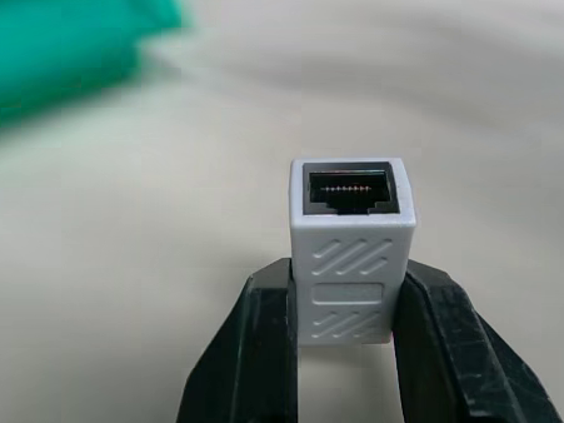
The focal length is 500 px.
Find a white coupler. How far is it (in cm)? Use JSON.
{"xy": [350, 249], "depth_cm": 8.3}
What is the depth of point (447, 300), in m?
0.078
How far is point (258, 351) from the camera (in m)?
0.068
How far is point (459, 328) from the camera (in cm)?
7.1
